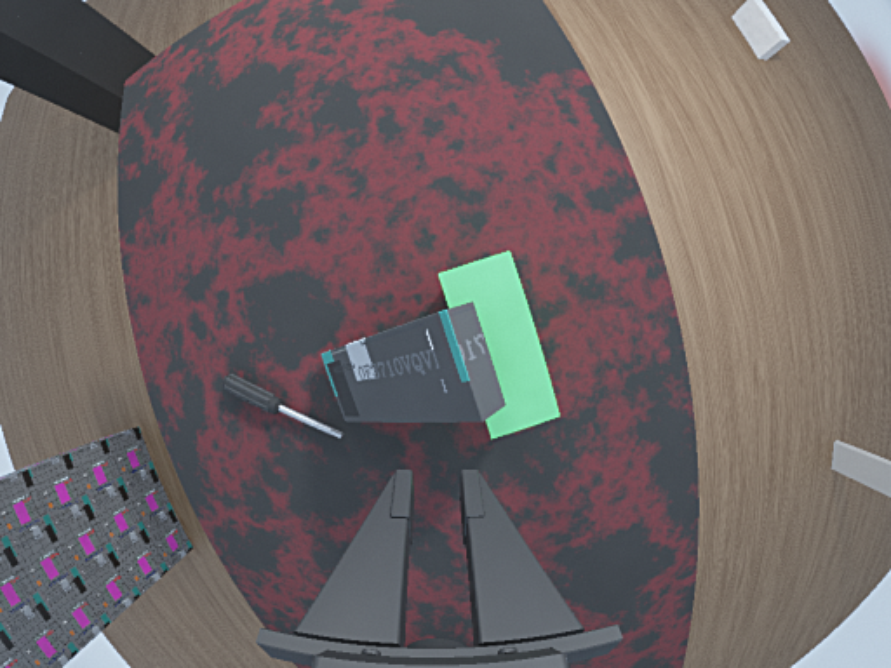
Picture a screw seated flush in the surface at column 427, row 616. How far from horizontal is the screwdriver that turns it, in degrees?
90
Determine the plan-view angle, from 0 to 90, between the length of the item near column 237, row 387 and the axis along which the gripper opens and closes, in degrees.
20
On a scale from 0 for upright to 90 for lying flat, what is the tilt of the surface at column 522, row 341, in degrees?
90
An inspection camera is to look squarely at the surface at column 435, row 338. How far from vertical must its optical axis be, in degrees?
42
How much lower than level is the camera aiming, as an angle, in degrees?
86
